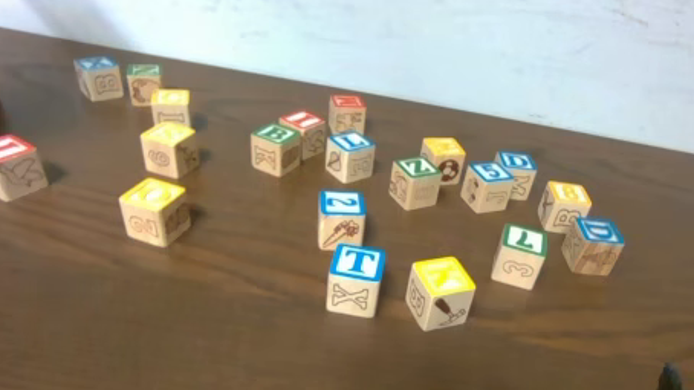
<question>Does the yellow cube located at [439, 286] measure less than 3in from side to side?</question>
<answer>Yes</answer>
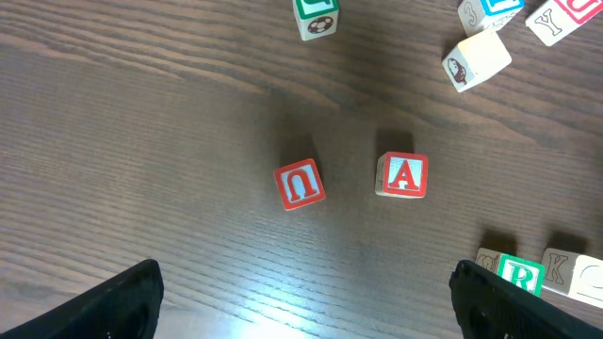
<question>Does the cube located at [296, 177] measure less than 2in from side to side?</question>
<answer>Yes</answer>
